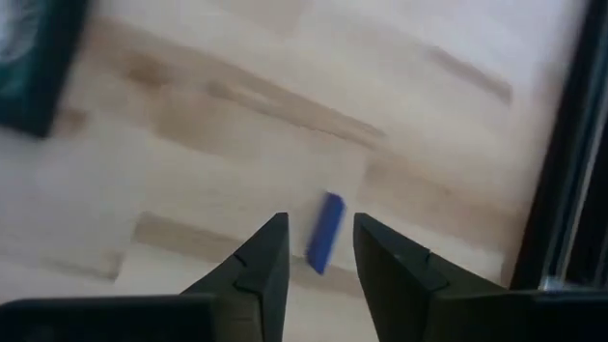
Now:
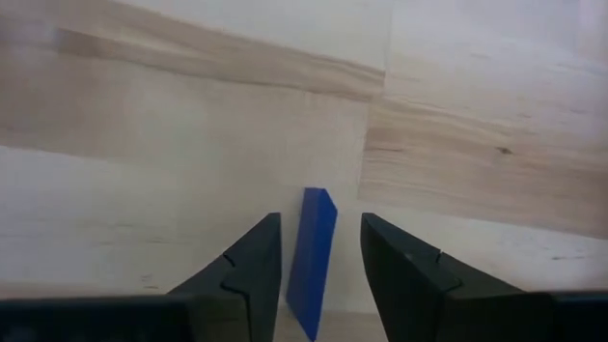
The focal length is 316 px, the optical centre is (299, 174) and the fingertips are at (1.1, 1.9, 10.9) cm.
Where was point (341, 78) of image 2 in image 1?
[358, 133]
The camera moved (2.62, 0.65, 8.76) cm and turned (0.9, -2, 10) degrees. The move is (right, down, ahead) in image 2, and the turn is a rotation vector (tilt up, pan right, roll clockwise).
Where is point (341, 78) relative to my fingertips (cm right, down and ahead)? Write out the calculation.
Same point in image 1: (358, 133)
Lens distortion: small
Without the rotation = (358, 133) rotated by (-0.9, 2, -10) degrees = (362, 127)
Parallax in y = 127 - 78 = 49 px
Pixels from centre = 127 - 174 = -47 px
Depth = (focal length * move down - pixels from centre * move ahead) / parallax = (316 * 0.65 - (-47) * 8.76) / 49 = (205.4 - (-411.72)) / 49 = 617.12 / 49 = 12.6 cm
Right of the camera = (x - centre x) * depth / focal length = (341 - 299) * 12.6 / 316 = 1.7 cm
Down from the camera = (y - centre y) * depth / focal length = (78 - 174) * 12.6 / 316 = -3.8 cm
Offset = (right, down, depth) - fingertips = (1.7, -3.8, 12.6) - (1.1, 1.9, 10.9) = (0.6, -5.7, 1.7) cm
Between the fingers? no
